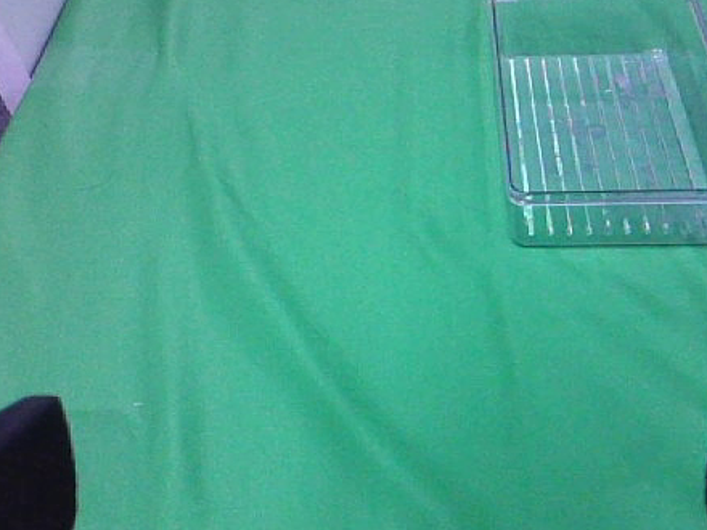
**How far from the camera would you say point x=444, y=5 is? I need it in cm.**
59.7 centimetres

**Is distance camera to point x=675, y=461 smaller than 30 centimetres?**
no

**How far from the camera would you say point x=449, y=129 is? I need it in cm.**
51.2 centimetres

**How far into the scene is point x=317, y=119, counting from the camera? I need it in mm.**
527 millimetres

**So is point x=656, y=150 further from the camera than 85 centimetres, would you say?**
no

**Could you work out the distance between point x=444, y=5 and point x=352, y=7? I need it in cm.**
7.0 centimetres

